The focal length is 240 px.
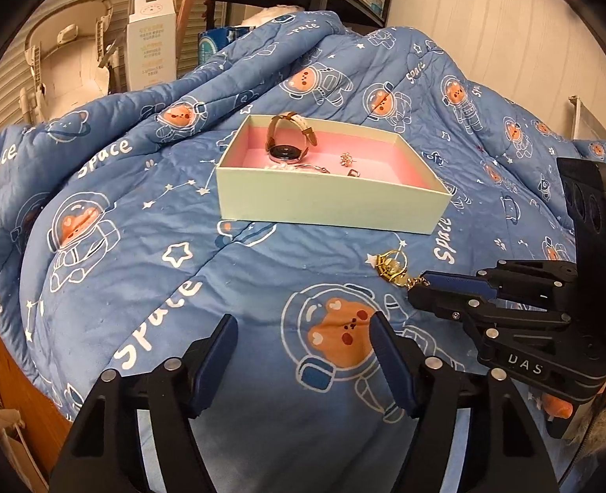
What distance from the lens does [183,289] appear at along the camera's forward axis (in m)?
0.139

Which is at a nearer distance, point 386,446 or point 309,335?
point 386,446

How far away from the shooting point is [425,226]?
8.12 inches

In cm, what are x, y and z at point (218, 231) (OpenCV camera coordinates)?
(-6.7, -1.2, 18.1)

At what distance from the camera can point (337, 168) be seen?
0.917ft

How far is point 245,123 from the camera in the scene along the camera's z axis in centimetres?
23.8

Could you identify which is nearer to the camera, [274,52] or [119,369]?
[119,369]

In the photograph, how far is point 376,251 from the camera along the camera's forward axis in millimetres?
191

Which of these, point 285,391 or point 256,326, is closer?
point 285,391

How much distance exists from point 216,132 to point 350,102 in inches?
8.85

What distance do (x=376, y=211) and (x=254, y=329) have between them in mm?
134

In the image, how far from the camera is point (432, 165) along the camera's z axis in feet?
1.119

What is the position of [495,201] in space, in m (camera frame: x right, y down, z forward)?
(0.314, -0.076, 0.295)

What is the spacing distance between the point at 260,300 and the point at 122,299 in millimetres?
93

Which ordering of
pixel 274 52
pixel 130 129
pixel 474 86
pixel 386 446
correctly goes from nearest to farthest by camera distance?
pixel 386 446 < pixel 130 129 < pixel 274 52 < pixel 474 86

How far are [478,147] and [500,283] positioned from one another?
457 mm

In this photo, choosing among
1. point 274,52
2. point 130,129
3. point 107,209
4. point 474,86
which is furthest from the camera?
point 474,86

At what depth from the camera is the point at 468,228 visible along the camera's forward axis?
235 millimetres

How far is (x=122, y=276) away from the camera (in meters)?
0.130

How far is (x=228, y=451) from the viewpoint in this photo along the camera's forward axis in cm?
7.8

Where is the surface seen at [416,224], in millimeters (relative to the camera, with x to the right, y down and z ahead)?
(104, -21, 204)

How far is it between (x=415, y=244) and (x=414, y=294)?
0.236 feet

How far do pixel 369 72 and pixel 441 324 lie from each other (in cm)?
39.7
